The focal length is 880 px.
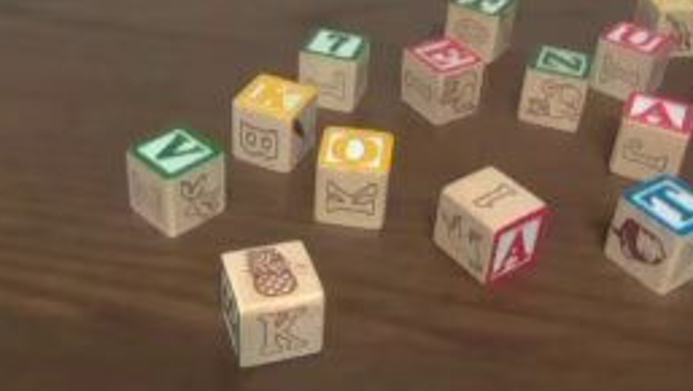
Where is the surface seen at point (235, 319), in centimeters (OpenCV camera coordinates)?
(-3.8, 4.2, 30.2)

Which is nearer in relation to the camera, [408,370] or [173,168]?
[408,370]

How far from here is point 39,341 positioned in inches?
12.43

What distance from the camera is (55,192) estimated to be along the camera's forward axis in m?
0.382

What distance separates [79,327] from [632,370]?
199mm

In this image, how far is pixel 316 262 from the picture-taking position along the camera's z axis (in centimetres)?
35.8

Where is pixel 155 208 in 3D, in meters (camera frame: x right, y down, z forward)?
(-0.080, 0.005, 0.362)

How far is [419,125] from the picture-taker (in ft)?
1.448

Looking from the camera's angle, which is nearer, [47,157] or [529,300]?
[529,300]

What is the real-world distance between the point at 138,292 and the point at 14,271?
0.167 ft

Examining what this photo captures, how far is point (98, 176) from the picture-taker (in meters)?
0.393

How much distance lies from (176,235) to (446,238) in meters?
0.110

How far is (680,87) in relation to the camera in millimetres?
487

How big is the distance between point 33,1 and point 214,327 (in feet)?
0.983

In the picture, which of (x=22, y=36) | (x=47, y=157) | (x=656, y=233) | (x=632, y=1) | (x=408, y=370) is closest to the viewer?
(x=408, y=370)

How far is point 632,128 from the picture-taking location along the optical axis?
1.324 feet

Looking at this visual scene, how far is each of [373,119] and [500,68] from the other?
3.62 inches

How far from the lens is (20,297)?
0.331m

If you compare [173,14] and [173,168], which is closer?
[173,168]

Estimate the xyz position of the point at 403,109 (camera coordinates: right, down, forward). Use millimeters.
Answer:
(28, -45, 451)

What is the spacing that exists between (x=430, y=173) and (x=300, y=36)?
0.142 m

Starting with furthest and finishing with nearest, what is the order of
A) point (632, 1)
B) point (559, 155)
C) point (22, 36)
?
1. point (632, 1)
2. point (22, 36)
3. point (559, 155)

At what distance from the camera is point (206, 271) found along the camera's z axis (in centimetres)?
35.1
